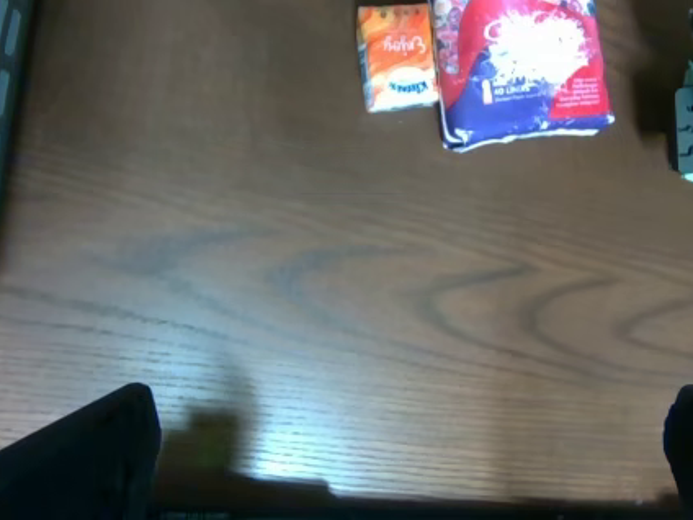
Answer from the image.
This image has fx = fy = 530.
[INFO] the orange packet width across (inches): 2.1
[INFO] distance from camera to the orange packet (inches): 15.3
